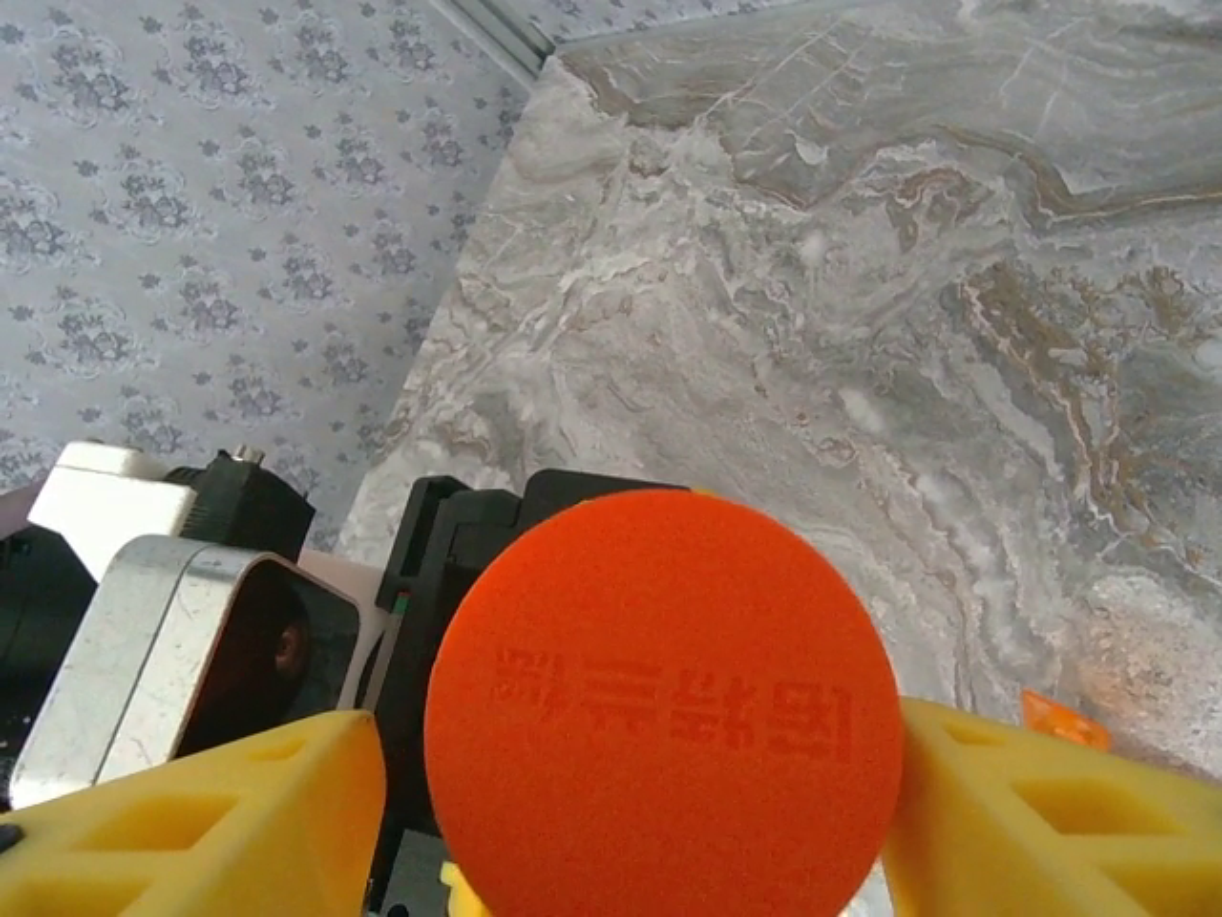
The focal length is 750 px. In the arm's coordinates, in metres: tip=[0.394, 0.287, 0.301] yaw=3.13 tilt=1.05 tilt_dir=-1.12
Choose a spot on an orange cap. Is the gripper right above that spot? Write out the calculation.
Orange cap: pixel (663, 734)
Going straight down, the gripper lands at: (622, 741)
Gap right in the image ≈ 0.018 m
Gap up in the image ≈ -0.001 m
Image right, in the arm's axes = (cos(yaw), sin(yaw)) = (cos(3.13), sin(3.13)) = (-1.000, 0.012)
Image up, in the arm's axes = (-sin(yaw), cos(yaw)) = (-0.012, -1.000)
Move = gap right × image right + gap up × image up = 0.018 × (-1.000, 0.012) + (-0.001) × (-0.012, -1.000) = (-0.018, 0.001) m
Goal = tip + move = (0.394, 0.287) + (-0.018, 0.001) = (0.376, 0.288) m
Distance to move = √((-0.018)² + 0.001²) = 0.018 m
Lined up (within 0.02 m)? 0.018 < 0.02, so yes
